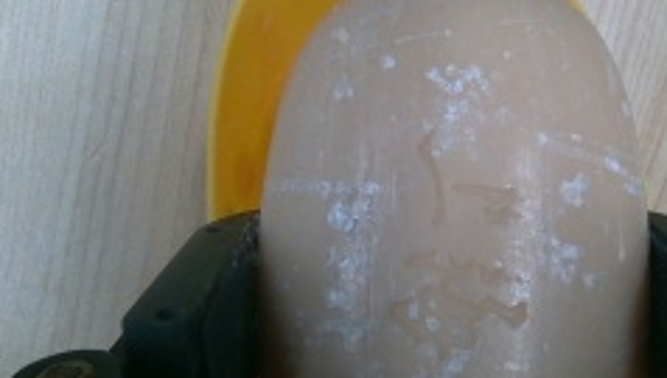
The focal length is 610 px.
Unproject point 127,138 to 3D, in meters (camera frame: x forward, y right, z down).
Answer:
(0.161, -0.051, -0.013)

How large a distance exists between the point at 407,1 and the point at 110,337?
4.74 inches

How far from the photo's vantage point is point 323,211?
7.7 centimetres

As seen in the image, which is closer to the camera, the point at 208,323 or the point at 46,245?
the point at 208,323

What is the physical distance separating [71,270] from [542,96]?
13.0 centimetres

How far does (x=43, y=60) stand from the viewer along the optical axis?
0.163 metres

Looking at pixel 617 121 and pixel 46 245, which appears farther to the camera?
pixel 46 245

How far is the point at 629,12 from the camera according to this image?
0.153 m

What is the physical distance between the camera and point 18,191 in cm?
16.3

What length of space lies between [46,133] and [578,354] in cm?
14.1

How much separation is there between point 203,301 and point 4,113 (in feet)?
0.393

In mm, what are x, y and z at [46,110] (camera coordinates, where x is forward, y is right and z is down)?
(162, -72, -19)

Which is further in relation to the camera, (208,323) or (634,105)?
(634,105)

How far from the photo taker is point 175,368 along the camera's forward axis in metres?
0.066

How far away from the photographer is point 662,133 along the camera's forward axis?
0.151 meters

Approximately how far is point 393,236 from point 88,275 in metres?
0.114

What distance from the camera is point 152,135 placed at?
0.527 ft

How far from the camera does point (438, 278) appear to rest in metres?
0.070

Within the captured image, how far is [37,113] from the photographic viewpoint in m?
0.163

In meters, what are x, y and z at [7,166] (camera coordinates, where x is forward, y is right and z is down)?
(0.163, -0.082, -0.005)

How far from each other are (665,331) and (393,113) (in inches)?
1.84
